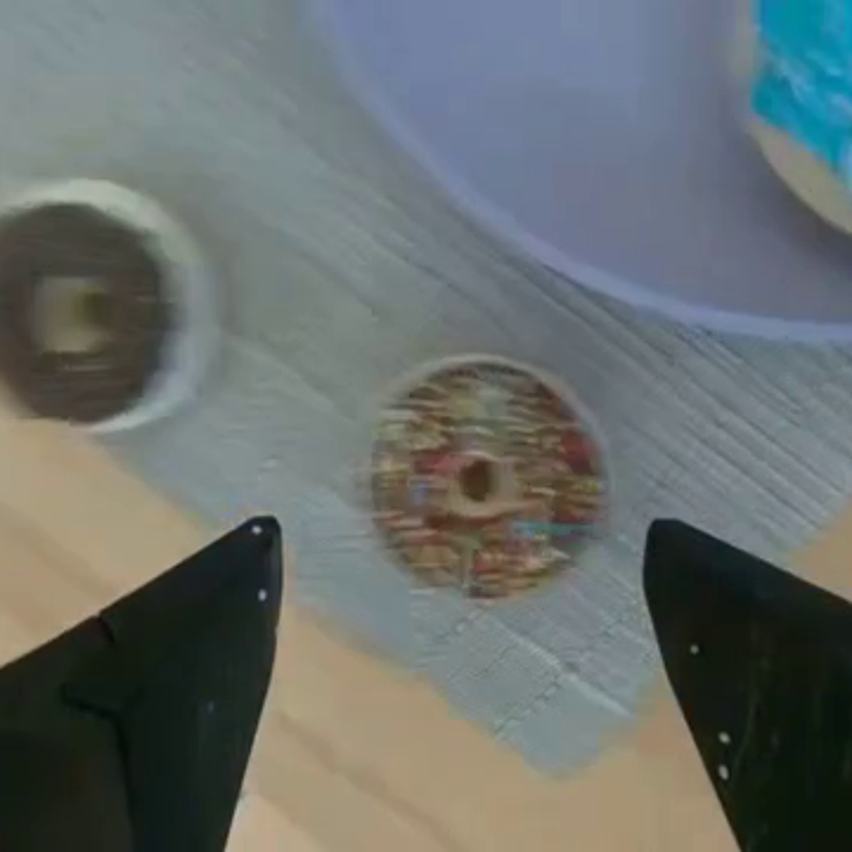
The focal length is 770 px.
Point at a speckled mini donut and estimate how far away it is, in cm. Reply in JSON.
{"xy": [486, 481], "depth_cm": 15.2}
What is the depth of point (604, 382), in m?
0.16
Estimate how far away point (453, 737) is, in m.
0.18
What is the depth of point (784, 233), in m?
0.13
